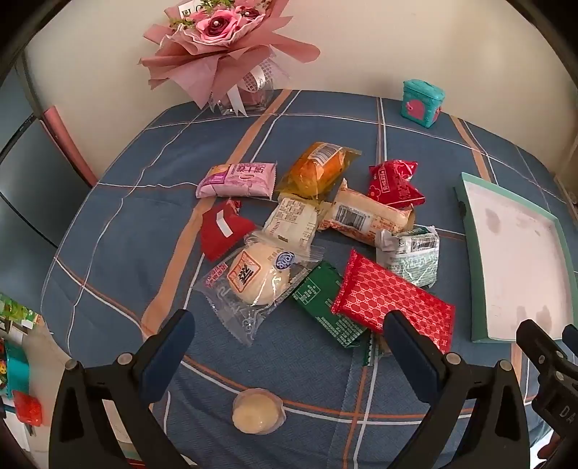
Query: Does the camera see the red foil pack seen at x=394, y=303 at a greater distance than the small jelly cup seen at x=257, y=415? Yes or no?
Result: yes
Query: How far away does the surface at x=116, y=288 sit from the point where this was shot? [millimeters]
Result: approx. 238 millimeters
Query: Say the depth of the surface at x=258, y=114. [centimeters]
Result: approx. 40.5 centimeters
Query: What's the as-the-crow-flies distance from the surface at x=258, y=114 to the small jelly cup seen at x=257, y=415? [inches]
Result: approx. 19.3 inches
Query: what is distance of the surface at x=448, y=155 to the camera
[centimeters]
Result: approx. 29.4 centimeters
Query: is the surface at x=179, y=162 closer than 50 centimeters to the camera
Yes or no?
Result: yes
